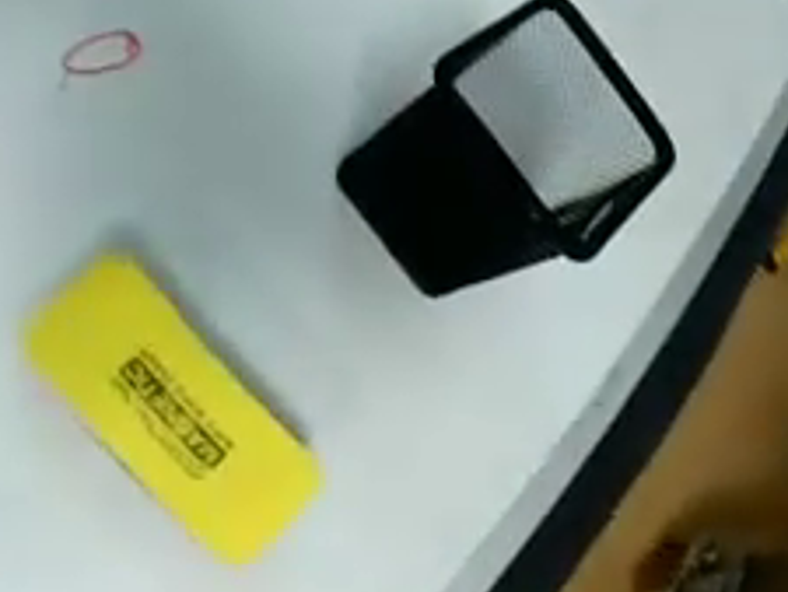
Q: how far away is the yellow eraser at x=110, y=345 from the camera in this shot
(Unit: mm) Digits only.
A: 238
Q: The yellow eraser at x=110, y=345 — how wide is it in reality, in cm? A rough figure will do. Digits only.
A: 5
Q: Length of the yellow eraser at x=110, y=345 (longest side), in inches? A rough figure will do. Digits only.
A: 4
